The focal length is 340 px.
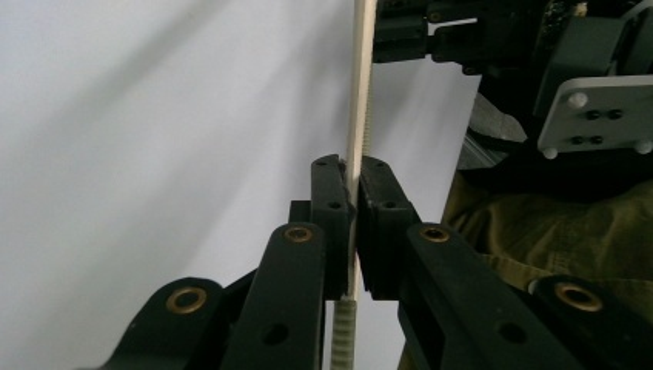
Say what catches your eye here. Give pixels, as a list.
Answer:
- thin cream bar (358,93)

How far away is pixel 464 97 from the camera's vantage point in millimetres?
341

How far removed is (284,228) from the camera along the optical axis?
7.8cm

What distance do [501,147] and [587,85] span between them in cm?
161.7

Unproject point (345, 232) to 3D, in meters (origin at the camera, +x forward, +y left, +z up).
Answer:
(0.085, -0.005, -0.012)

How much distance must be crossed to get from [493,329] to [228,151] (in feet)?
0.586

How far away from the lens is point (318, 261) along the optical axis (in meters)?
0.067

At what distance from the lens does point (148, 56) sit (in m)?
0.196

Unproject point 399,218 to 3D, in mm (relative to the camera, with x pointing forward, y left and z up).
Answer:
(84, -18, -8)

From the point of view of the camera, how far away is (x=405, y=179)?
0.870ft

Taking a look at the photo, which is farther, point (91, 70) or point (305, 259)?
point (91, 70)

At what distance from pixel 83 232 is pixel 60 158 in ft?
0.125

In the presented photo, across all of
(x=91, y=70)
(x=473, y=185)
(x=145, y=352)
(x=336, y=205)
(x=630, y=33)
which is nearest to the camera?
(x=145, y=352)

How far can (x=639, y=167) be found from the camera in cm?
30.6

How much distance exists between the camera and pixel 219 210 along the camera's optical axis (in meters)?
0.188

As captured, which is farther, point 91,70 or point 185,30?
point 185,30

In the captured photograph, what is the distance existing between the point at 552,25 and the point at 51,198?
251 mm

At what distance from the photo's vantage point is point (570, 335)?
0.054 meters
